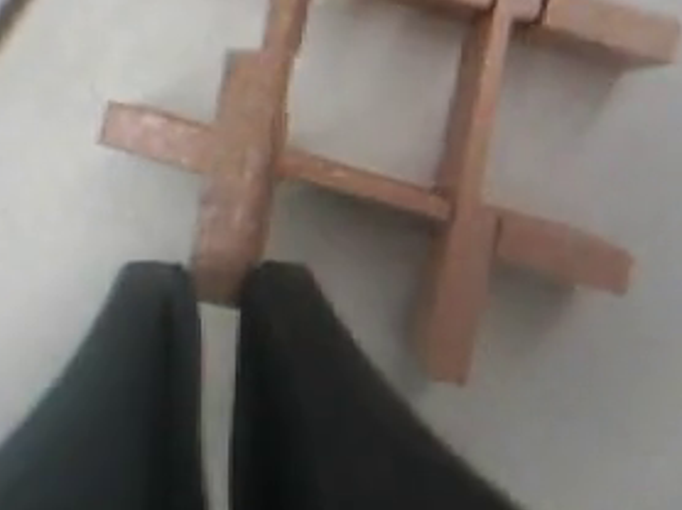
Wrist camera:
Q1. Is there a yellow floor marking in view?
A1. no

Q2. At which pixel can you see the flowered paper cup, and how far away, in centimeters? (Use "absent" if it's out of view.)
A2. absent

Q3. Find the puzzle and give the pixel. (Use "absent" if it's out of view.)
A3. (489, 79)

